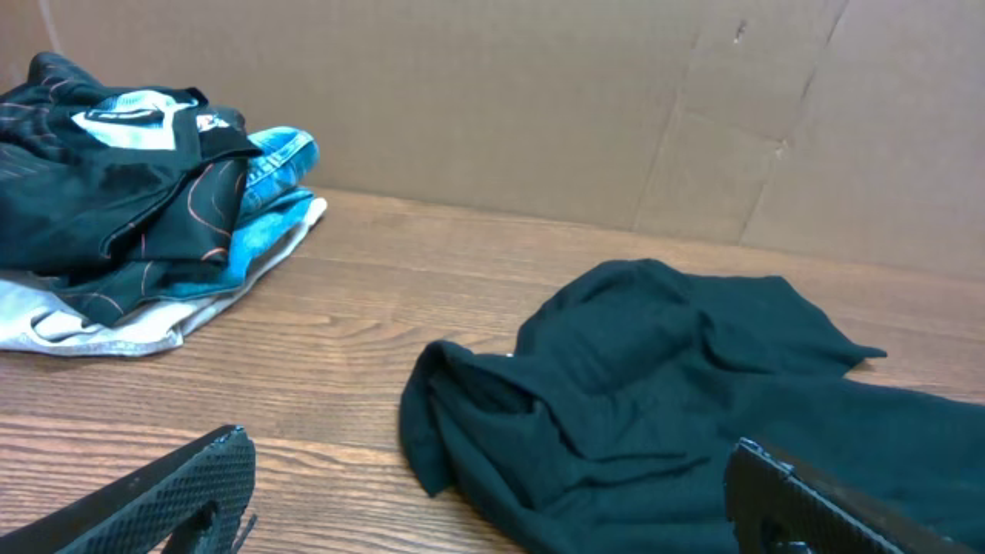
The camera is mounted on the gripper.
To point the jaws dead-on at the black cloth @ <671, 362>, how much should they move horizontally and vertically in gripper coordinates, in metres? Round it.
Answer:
It's 0.14 metres to the right and 0.16 metres down.
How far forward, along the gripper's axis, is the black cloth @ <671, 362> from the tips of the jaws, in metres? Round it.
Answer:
Still 0.26 metres.
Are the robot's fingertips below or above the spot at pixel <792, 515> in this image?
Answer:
In the image, the robot's fingertips are above the spot at pixel <792, 515>.
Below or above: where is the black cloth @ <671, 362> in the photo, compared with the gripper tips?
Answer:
The black cloth @ <671, 362> appears above the gripper tips in the photo.
